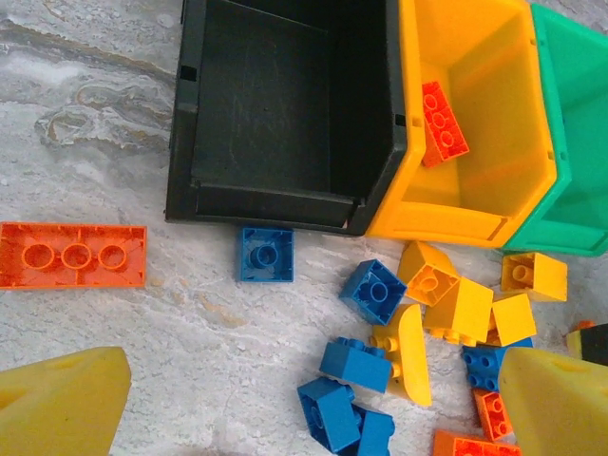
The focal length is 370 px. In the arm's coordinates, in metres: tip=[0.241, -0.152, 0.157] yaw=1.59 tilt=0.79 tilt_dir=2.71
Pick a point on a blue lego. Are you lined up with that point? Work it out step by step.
Blue lego: at (372, 292)
Spot straight below the gripper: (217, 341)
Offset right in the image ≈ 0.101 m
Offset up in the image ≈ 0.032 m
Image right, in the arm's axes = (cos(yaw), sin(yaw)) = (cos(1.59), sin(1.59)) = (-0.019, 1.000)
Image up, in the arm's axes = (-sin(yaw), cos(yaw)) = (-1.000, -0.019)
Move = offset right × image right + offset up × image up = 0.101 × (-0.019, 1.000) + 0.032 × (-1.000, -0.019) = (-0.034, 0.100) m
Target = tip + move = (0.241, -0.152) + (-0.034, 0.100) = (0.207, -0.052) m
Length of the move = √((-0.034)² + 0.100²) = 0.106 m
Lined up (within 0.02 m)? 0.106 ≥ 0.02, so no
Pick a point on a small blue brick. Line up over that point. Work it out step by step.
Small blue brick: at (264, 252)
Spot straight below the gripper: (217, 341)
Offset right in the image ≈ 0.023 m
Offset up in the image ≈ 0.054 m
Image right, in the arm's axes = (cos(yaw), sin(yaw)) = (cos(1.59), sin(1.59)) = (-0.019, 1.000)
Image up, in the arm's axes = (-sin(yaw), cos(yaw)) = (-1.000, -0.019)
Move = offset right × image right + offset up × image up = 0.023 × (-0.019, 1.000) + 0.054 × (-1.000, -0.019) = (-0.054, 0.022) m
Target = tip + move = (0.241, -0.152) + (-0.054, 0.022) = (0.187, -0.130) m
Length of the move = √((-0.054)² + 0.022²) = 0.058 m
Already lined up (within 0.02 m)? 0.058 ≥ 0.02, so no
